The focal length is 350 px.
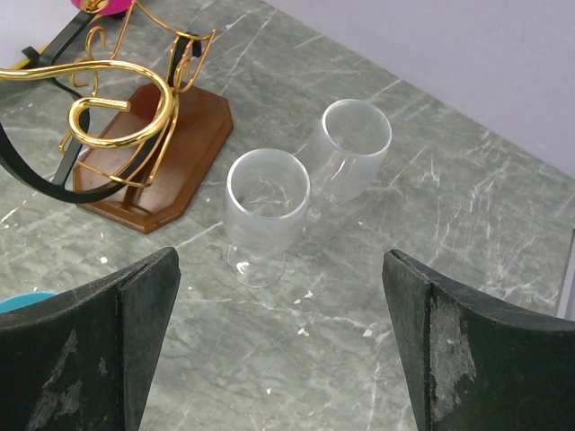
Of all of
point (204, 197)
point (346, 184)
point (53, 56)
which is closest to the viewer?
point (53, 56)

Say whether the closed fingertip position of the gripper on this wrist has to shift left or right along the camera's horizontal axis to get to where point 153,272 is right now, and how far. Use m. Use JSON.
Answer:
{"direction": "left", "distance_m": 0.046}

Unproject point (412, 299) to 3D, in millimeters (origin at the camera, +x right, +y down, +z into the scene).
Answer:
(37, 27, 109)

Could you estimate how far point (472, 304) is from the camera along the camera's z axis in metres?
0.083

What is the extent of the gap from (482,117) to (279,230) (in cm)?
45.5

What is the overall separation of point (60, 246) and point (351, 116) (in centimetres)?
33.4

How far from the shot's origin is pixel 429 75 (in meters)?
0.545

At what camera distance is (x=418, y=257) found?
0.442 m

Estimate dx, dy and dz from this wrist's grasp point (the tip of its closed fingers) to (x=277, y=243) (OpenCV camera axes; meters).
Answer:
(-0.010, 0.007, 0.125)

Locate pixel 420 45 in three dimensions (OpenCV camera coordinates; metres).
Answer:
(0.187, -0.247, 0.516)

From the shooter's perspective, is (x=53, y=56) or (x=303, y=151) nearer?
(x=53, y=56)

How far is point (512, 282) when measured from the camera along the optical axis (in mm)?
448

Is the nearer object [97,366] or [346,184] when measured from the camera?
[97,366]

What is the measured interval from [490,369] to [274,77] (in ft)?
1.716

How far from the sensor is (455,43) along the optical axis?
48.8cm

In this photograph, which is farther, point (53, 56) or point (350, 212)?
point (350, 212)

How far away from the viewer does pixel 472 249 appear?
459 mm

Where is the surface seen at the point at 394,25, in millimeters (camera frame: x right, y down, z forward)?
(148, -276, 516)

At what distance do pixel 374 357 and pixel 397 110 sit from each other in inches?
14.15

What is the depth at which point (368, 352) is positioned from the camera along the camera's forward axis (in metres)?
0.384

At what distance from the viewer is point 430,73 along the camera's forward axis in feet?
1.775

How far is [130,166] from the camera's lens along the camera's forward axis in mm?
394

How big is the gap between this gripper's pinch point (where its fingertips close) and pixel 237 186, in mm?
124

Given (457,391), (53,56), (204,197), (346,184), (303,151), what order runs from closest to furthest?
1. (457,391)
2. (53,56)
3. (346,184)
4. (204,197)
5. (303,151)

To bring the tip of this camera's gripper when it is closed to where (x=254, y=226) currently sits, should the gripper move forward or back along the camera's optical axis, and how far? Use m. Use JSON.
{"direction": "forward", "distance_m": 0.096}

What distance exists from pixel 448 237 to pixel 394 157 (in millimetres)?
132

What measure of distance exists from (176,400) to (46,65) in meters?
0.303
